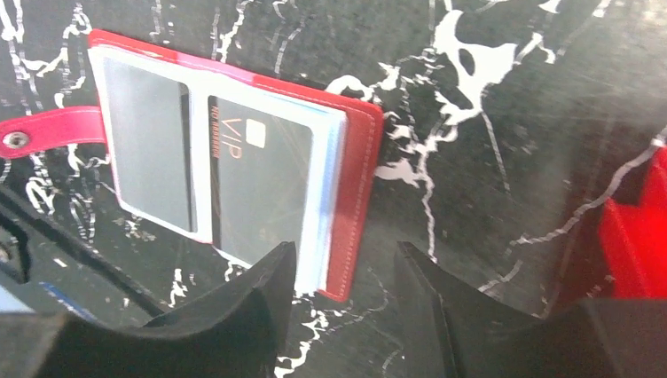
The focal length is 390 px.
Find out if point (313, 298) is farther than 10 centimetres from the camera Yes
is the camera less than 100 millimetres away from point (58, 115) No
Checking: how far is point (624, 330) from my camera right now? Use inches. 1.2 inches or so.
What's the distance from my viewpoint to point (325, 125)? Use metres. It's 0.163 metres away.
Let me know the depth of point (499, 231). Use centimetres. Its depth is about 14.9 centimetres.
